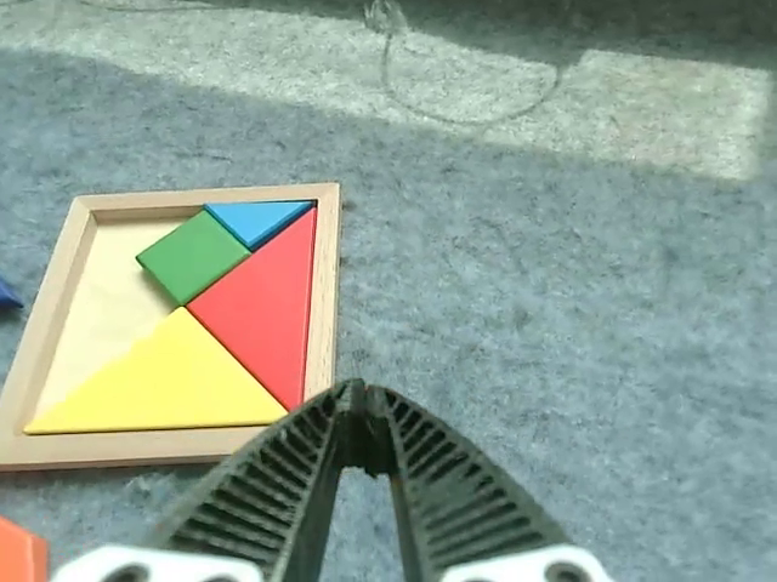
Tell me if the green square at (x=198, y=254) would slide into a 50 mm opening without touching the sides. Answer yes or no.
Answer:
yes
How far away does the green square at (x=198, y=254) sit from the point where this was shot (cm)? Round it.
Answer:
23 cm
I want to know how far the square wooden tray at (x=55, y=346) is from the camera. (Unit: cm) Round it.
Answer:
21 cm
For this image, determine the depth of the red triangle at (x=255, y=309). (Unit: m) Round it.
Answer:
0.21 m
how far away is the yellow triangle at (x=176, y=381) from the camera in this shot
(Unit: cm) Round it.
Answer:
20 cm
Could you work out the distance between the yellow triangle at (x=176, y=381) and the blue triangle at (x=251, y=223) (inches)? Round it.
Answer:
3 in
